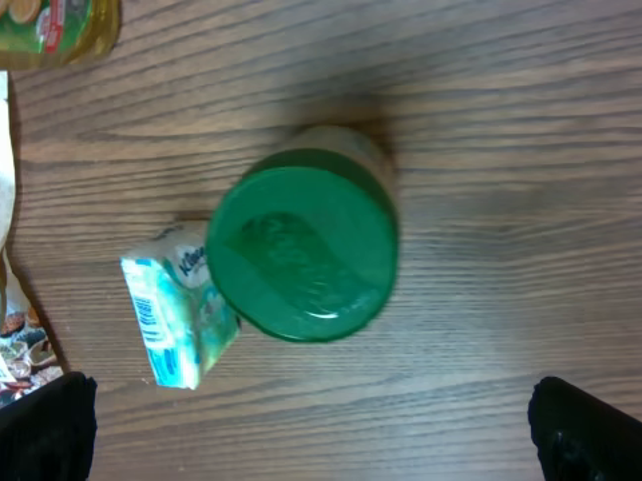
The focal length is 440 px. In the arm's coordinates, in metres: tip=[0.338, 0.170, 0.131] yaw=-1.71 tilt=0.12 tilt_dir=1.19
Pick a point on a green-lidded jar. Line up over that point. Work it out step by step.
Green-lidded jar: pixel (302, 242)
Spot straight below the gripper: (343, 279)
Offset right in the picture ≈ -0.014 m
Offset up in the picture ≈ 0.012 m
Picture right, in the arm's axes = (cos(yaw), sin(yaw)) = (cos(-1.71), sin(-1.71)) = (-0.139, -0.990)
Picture up, in the arm's axes = (-sin(yaw), cos(yaw)) = (0.990, -0.139)
Move = offset right × picture right + offset up × picture up = -0.014 × (-0.139, -0.990) + 0.012 × (0.990, -0.139) = (0.014, 0.012) m
New position = tip + move = (0.338, 0.170) + (0.014, 0.012) = (0.352, 0.182) m
Distance to move = √(0.014² + 0.012²) = 0.018 m
Lined up before moving (within 0.02 m)? 0.018 < 0.02, so yes
